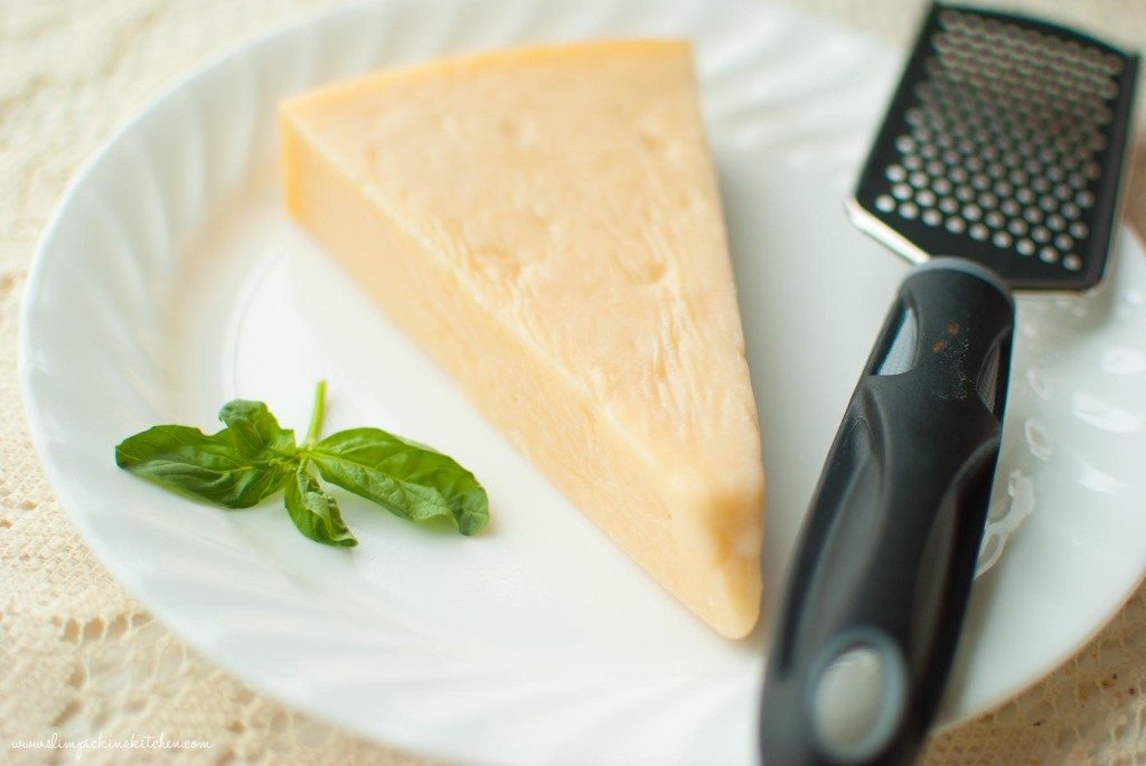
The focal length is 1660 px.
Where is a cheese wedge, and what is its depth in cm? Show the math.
Position in the image: (561, 283)
Edge pixels: (414, 67), (758, 599)
Size in pixels = sqrt((758 - 414)^2 + (599 - 67)^2) = 634 px
True size: about 14.1 cm
Distance from the camera = focal length * true size / size in pixels = 1660 * 14.1 / 634 = 36.9 cm
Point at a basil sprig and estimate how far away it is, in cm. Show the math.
Position in the image: (288, 471)
Edge pixels: (115, 446), (487, 498)
Size in pixels = sqrt((487 - 115)^2 + (498 - 446)^2) = 376 px
True size: about 7.5 cm
Distance from the camera = focal length * true size / size in pixels = 1660 * 7.5 / 376 = 33.1 cm
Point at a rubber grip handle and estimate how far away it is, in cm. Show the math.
Position in the image: (894, 530)
Edge pixels: (825, 764), (969, 262)
Size in pixels = sqrt((969 - 825)^2 + (764 - 262)^2) = 522 px
True size: about 9.1 cm
Distance from the camera = focal length * true size / size in pixels = 1660 * 9.1 / 522 = 28.9 cm
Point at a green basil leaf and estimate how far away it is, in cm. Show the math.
Position in the image: (203, 465)
Edge pixels: (115, 446), (283, 483)
Size in pixels = sqrt((283 - 115)^2 + (483 - 446)^2) = 172 px
True size: about 3.4 cm
Distance from the camera = focal length * true size / size in pixels = 1660 * 3.4 / 172 = 32.8 cm
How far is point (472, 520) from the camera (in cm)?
33.7
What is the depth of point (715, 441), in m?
0.328
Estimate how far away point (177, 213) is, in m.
0.397
